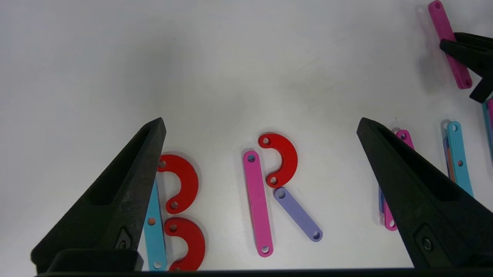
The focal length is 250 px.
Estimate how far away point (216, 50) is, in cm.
31.3
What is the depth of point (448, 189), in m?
0.080
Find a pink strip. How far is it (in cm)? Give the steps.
Pixel: (259, 214)
Edge pixels: (250, 150), (265, 256)
Size in pixels = sqrt((265 - 250)**2 + (256 - 150)**2) = 107 px
Physical size ~ 13.3 cm
Distance = focal length * physical size / size in pixels = 250 * 13.3 / 107 = 31.1 cm
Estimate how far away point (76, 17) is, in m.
0.293
